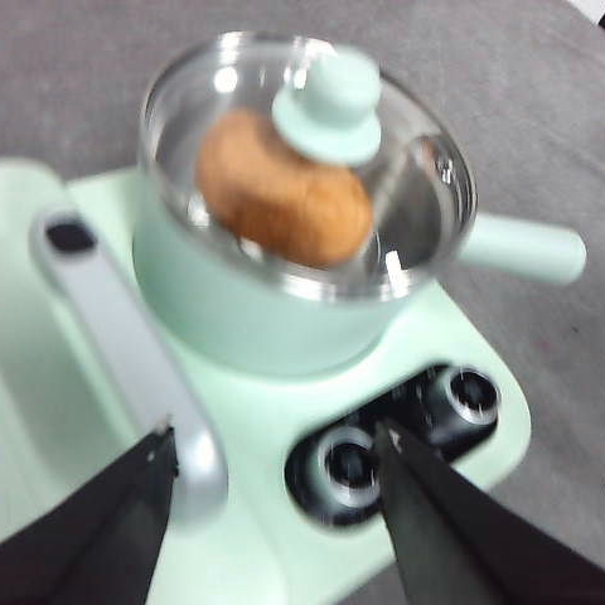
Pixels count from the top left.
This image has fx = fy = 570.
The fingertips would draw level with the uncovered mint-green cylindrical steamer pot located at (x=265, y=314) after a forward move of 119 mm.
